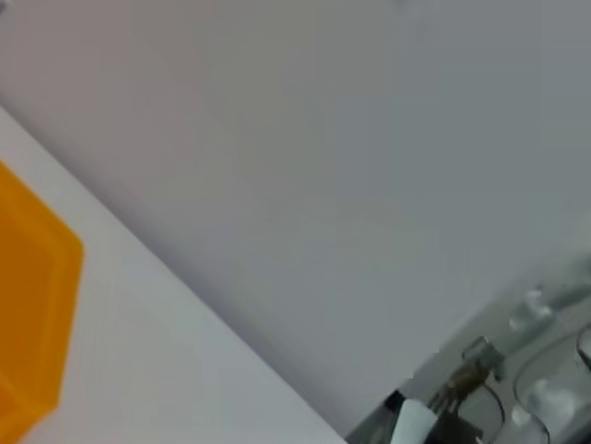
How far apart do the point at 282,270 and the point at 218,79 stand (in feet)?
0.476

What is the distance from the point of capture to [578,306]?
2.242m

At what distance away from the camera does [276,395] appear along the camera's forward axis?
2.247 feet

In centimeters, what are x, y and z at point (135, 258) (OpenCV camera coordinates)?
(-11.4, 2.6, 69.9)

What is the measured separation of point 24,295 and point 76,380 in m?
0.163

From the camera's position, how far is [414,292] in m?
0.703

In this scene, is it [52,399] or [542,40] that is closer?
[52,399]

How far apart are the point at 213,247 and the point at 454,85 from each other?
0.211 metres

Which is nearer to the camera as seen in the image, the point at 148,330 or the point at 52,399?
the point at 52,399

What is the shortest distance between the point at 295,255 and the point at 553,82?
217 millimetres

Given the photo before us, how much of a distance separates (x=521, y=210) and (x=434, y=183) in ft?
0.206

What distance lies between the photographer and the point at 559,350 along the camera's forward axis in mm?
1840

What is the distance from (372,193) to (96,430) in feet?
0.904

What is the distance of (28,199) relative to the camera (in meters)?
0.383

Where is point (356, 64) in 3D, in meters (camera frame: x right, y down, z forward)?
(0.042, -0.109, 0.683)

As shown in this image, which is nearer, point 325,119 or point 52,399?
point 52,399

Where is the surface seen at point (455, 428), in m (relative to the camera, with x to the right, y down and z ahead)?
(0.354, 0.458, 2.129)

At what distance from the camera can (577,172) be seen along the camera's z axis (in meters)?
0.662

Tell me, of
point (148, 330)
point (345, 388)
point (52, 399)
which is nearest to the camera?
point (52, 399)

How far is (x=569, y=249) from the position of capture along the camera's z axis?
2356 millimetres

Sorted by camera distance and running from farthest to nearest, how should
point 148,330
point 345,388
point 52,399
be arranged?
1. point 345,388
2. point 148,330
3. point 52,399

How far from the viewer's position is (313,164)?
0.702 meters

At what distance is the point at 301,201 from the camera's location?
708mm
